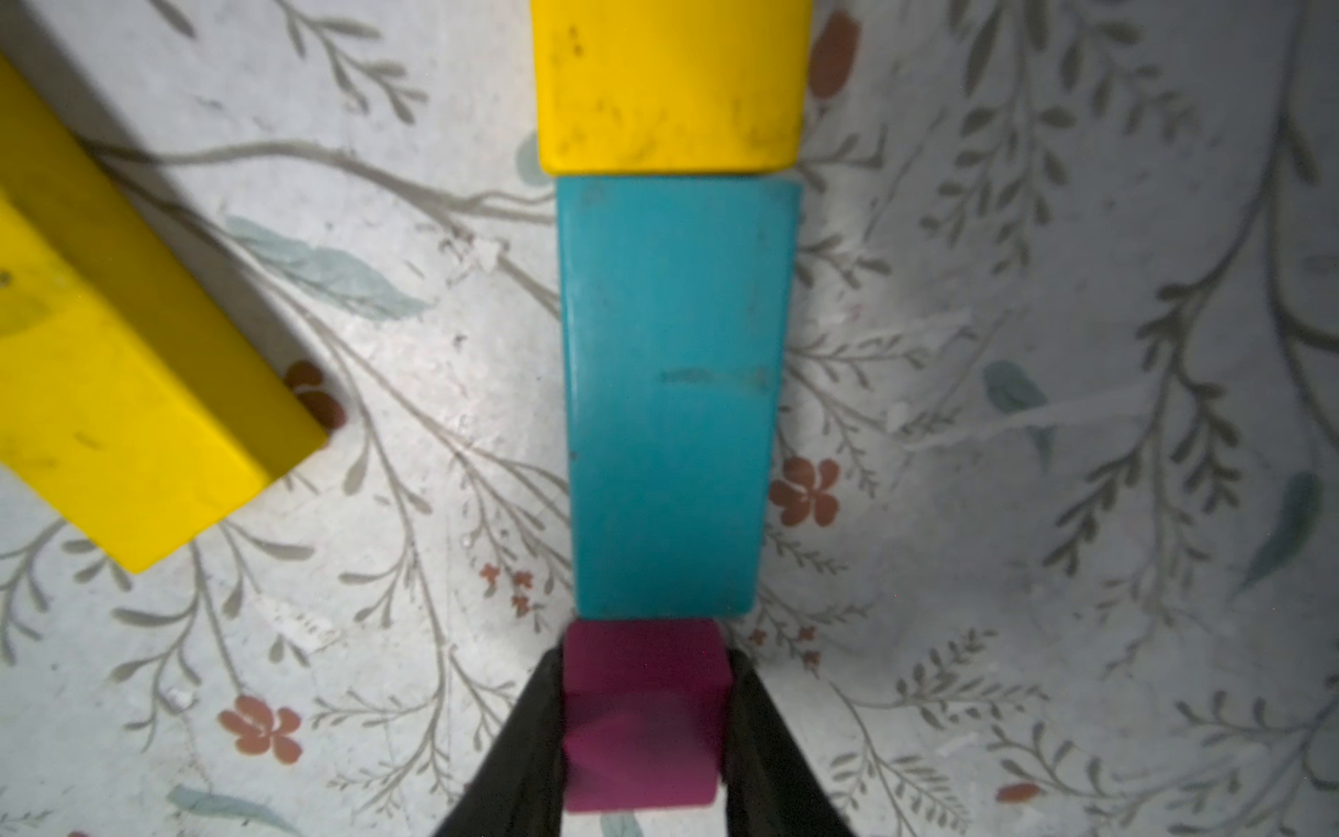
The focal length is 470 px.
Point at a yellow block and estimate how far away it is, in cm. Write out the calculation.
Position in the image: (669, 88)
Edge pixels: (536, 88), (805, 88)
Apparent size = 805 - 536 = 269 px
Real size ~ 2.9 cm
Depth = focal length * real size / apparent size = 470 * 2.9 / 269 = 5.1 cm
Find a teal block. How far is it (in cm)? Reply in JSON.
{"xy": [669, 390], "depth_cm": 6.2}
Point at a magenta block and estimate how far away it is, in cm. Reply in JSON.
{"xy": [641, 745], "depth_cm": 8.5}
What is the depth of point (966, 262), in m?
0.073
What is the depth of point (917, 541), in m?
0.089
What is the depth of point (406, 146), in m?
0.065
